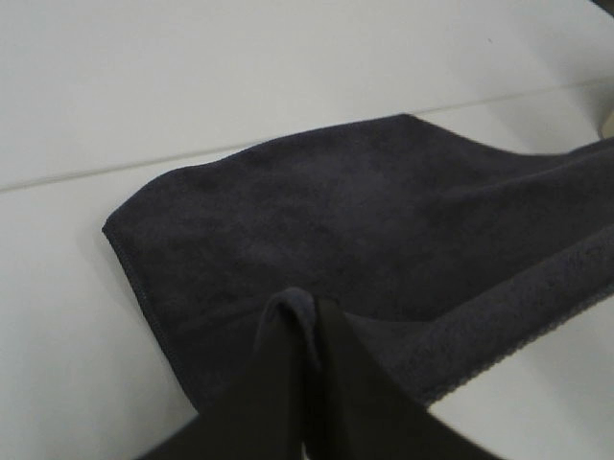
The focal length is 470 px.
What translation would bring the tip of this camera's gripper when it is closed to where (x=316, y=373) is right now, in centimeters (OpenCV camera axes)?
(0.2, 0.2, -2.4)

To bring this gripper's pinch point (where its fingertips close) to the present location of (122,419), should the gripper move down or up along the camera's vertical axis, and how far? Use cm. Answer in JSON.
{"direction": "down", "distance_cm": 7.1}

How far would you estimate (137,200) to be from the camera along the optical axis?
31.7cm

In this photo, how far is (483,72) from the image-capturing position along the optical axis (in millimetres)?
517

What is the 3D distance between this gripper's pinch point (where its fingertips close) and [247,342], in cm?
15.6

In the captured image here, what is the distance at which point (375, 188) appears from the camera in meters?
0.364

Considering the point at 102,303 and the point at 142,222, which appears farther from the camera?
the point at 142,222

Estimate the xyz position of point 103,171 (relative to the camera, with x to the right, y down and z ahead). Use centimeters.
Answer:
(-14.0, -2.6, 33.0)

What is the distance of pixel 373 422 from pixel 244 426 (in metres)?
0.018

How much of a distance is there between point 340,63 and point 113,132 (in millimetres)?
232

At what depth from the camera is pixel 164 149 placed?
0.355 metres

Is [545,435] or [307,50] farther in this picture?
[307,50]

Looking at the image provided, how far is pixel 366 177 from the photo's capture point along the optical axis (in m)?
0.370

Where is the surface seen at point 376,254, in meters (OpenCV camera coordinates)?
(0.049, 0.031, 0.324)

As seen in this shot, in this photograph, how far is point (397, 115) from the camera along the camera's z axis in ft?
1.418

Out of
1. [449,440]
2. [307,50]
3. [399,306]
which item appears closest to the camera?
[449,440]

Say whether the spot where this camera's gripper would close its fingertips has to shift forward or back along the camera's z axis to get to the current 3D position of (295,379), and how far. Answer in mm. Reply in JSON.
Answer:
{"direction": "back", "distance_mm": 37}

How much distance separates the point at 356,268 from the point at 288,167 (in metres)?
0.099

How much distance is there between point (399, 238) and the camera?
336mm

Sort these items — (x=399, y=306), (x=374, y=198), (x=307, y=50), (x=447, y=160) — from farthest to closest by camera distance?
1. (x=307, y=50)
2. (x=447, y=160)
3. (x=374, y=198)
4. (x=399, y=306)

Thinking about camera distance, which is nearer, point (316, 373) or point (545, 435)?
point (316, 373)

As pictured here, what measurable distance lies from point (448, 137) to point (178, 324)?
0.282 meters

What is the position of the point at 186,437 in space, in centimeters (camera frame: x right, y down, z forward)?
(-1.6, 3.1, 6.4)

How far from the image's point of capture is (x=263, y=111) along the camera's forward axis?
15.90 inches

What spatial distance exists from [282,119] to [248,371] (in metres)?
0.335

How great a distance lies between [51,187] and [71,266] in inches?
2.57

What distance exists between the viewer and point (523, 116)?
47.6cm
